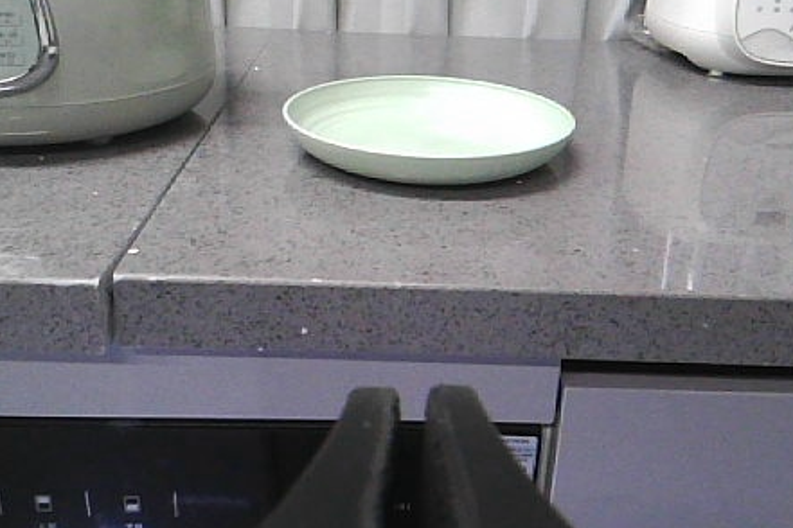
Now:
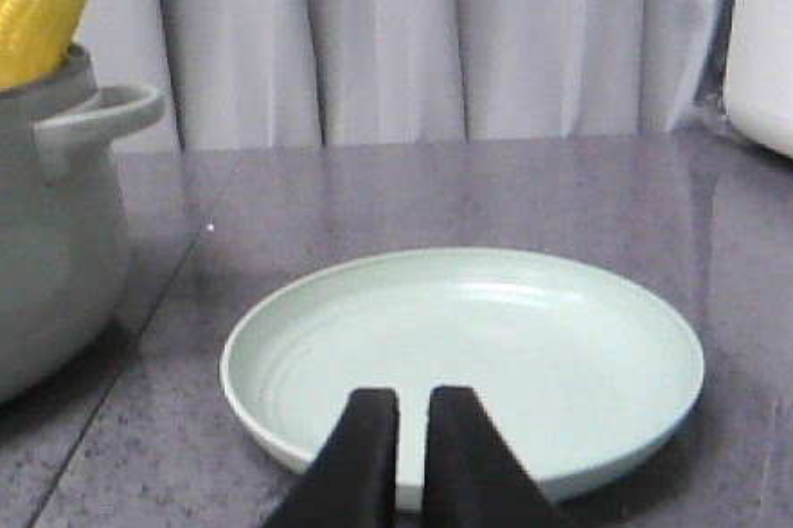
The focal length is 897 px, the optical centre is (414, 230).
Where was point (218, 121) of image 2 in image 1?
[255, 6]
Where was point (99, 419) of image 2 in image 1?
[203, 145]
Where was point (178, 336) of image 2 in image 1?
[244, 117]
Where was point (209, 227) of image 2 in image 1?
[255, 68]
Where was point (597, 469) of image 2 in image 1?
[499, 158]
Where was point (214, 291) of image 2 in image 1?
[264, 99]
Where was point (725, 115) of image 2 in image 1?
[646, 29]
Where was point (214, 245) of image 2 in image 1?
[260, 78]
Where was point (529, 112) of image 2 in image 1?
[499, 18]
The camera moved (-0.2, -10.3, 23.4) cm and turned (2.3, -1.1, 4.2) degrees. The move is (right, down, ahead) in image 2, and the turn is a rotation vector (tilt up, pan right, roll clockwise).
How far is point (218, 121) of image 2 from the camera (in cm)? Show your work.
In image 1: (255, 6)
Lens distortion: small
Corrected for the turn = (255, 6) rotated by (-2.3, 1.1, -4.2) degrees = (260, 56)
Shift in y = 56 - 121 = -65 px
Pixels from centre = 56 - 230 = -174 px
Depth = (focal length * move down - pixels from centre * move ahead) / shift = (897 * (-10.3) - (-174) * 23.4) / (-65) = (-9239.1 - (-4071.6)) / (-65) = -5167.5 / (-65) = 79.5 cm
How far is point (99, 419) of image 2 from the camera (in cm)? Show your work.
In image 1: (203, 145)
Lens distortion: small
Corrected for the turn = (203, 145) rotated by (-2.3, 1.1, -4.2) degrees = (217, 196)
Shift in y = 196 - 419 = -223 px
Pixels from centre = 196 - 230 = -34 px
Depth = (focal length * move down - pixels from centre * move ahead) / shift = (897 * (-10.3) - (-34) * 23.4) / (-223) = (-9239.1 - (-795.6)) / (-223) = -8443.5 / (-223) = 37.9 cm
